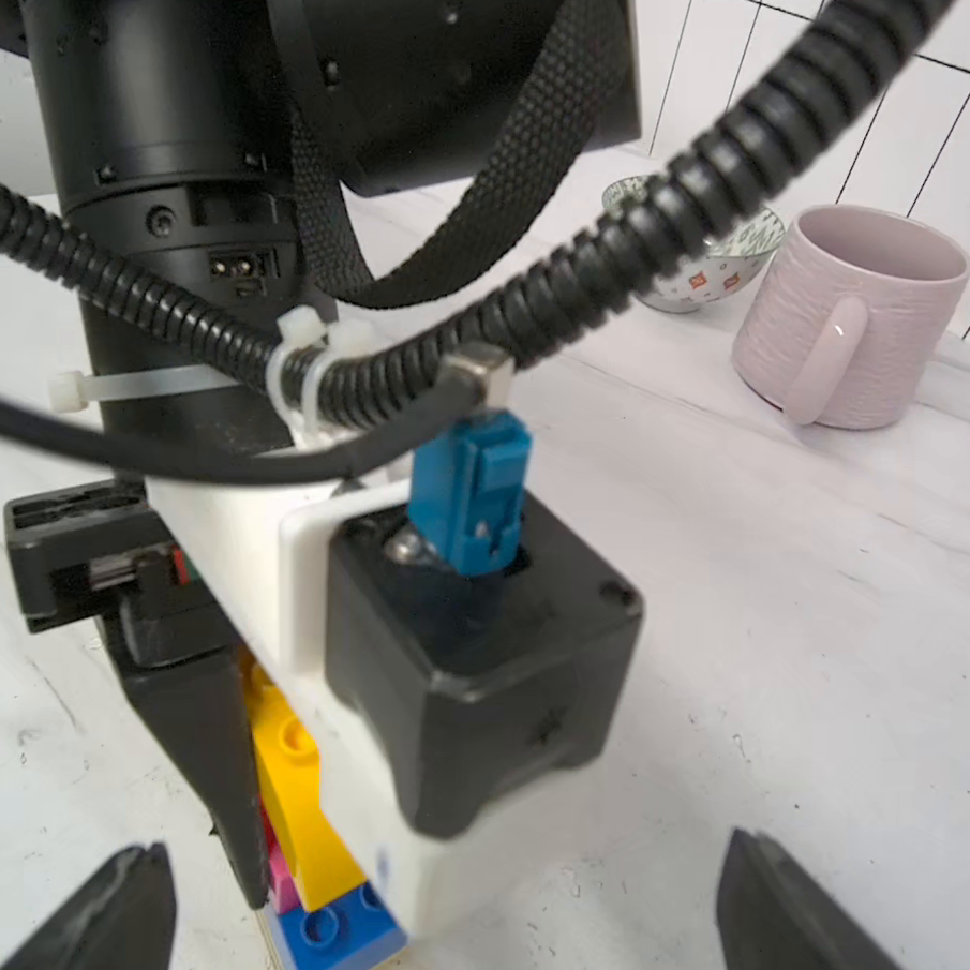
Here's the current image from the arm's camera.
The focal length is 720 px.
**Question:** Does the mug at <866, 279> measure wider than 2 in across?
**Answer:** yes

